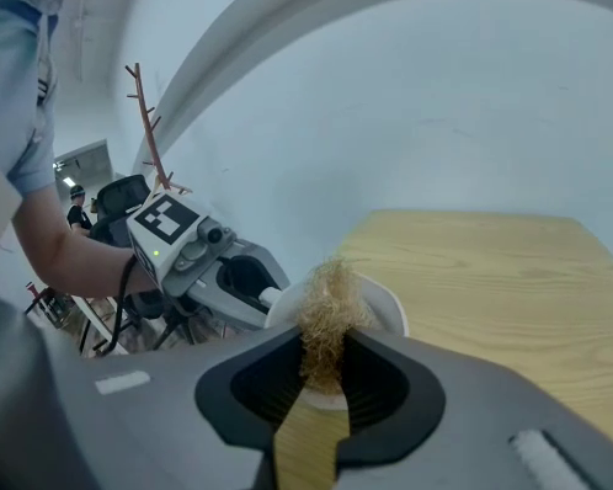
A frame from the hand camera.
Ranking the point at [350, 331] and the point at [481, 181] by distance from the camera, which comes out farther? The point at [481, 181].
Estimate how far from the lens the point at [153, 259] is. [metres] 0.153 m.
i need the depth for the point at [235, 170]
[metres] 0.835 m.
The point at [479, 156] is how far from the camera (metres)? 0.314 m.
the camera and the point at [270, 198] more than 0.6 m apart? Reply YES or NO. YES.
